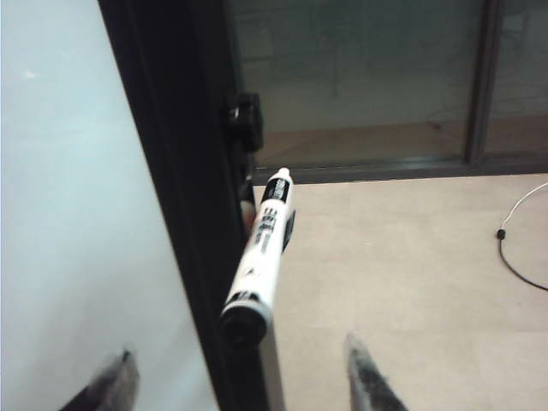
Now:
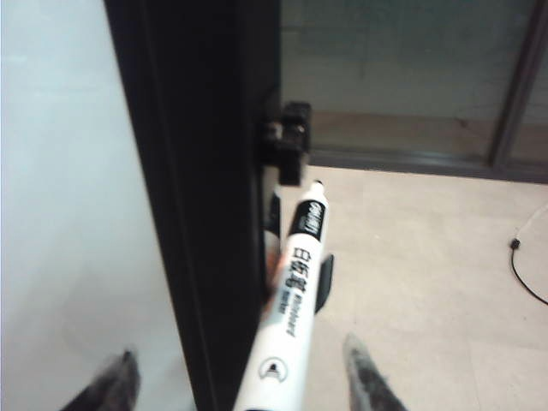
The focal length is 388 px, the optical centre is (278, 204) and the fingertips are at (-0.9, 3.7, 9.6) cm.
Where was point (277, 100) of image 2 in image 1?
[234, 92]
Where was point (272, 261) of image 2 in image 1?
[249, 219]
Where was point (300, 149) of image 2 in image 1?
[252, 122]
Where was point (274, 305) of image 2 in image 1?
[251, 241]
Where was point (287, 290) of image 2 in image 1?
[259, 233]
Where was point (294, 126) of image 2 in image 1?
[247, 108]
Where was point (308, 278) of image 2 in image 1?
[275, 225]
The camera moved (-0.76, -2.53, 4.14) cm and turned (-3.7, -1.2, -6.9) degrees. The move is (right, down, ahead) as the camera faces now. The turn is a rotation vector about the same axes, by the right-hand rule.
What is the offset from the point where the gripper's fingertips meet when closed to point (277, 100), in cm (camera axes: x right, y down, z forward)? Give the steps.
Same point in image 1: (234, 92)
Lens distortion: small
Corrected for the turn = (234, 92) rotated by (3.7, 1.2, 6.9) degrees = (257, 60)
Shift in y = 60 - 100 = -40 px
Pixels from centre = 60 - 204 = -144 px
Depth = (focal length · move down - pixels from centre · move ahead) / shift = (388 · (-2.53) - (-144) · 4.14) / (-40) = (-981.64 - (-596.16)) / (-40) = -385.48 / (-40) = 9.6 cm
Right of the camera = (x - centre x) · depth / focal length = (277 - 278) · 9.6 / 388 = 0.0 cm
Down from the camera = (y - centre y) · depth / focal length = (100 - 204) · 9.6 / 388 = -2.6 cm
From the fingertips = (right, down, depth) - fingertips = (0.0, -2.6, 9.6) - (-0.9, 3.7, 9.6) = (0.9, -6.3, 0.0) cm
Between the fingers? no
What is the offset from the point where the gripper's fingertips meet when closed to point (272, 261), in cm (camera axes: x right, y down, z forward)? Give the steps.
Same point in image 1: (249, 219)
Lens distortion: small
Corrected for the turn = (249, 219) rotated by (3.7, 1.2, 6.9) degrees = (257, 191)
Shift in y = 191 - 261 = -70 px
Pixels from centre = 191 - 204 = -13 px
Depth = (focal length · move down - pixels from centre · move ahead) / shift = (388 · (-2.53) - (-13) · 4.14) / (-70) = (-981.64 - (-53.82)) / (-70) = -927.82 / (-70) = 13.3 cm
Right of the camera = (x - centre x) · depth / focal length = (272 - 278) · 13.3 / 388 = -0.2 cm
Down from the camera = (y - centre y) · depth / focal length = (261 - 204) · 13.3 / 388 = 2.0 cm
From the fingertips = (right, down, depth) - fingertips = (-0.2, 2.0, 13.3) - (-0.9, 3.7, 9.6) = (0.7, -1.7, 3.7) cm
Between the fingers? no
